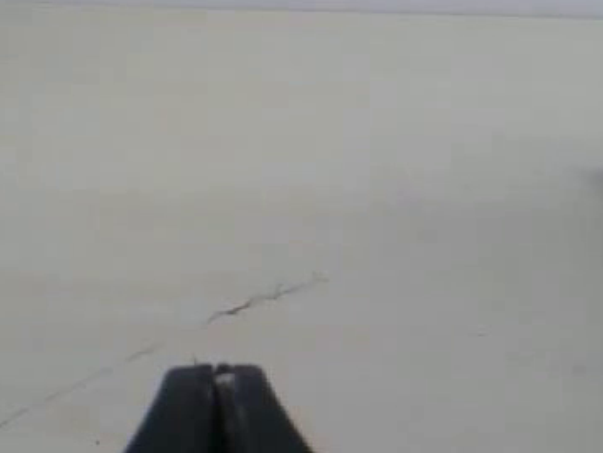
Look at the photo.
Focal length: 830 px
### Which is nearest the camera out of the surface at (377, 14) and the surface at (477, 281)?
surface at (477, 281)

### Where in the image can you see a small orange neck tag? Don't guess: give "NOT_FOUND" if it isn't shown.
NOT_FOUND

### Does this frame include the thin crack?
Yes

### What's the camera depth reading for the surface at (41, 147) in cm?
48.2

